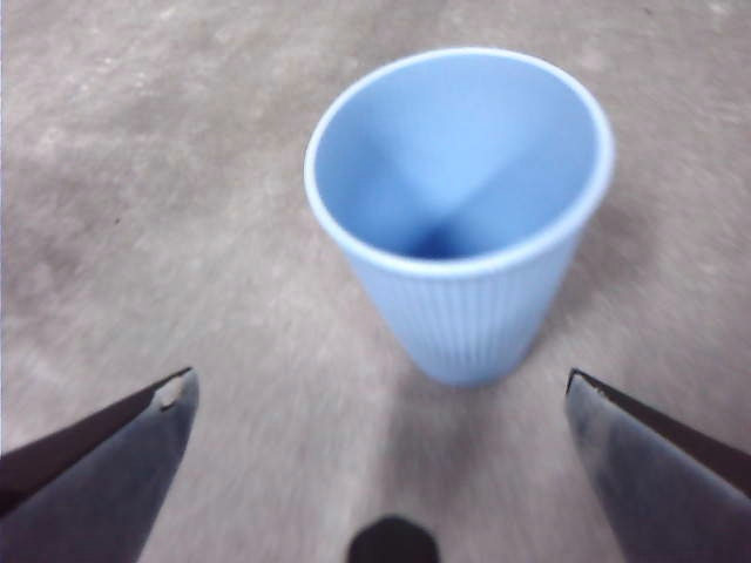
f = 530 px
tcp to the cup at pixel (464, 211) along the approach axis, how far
about 0.091 meters

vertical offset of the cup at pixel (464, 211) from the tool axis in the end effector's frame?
0.022 meters up

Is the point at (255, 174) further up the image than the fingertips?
yes

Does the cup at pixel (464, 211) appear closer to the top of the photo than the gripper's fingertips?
yes

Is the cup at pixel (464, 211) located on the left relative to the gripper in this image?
no

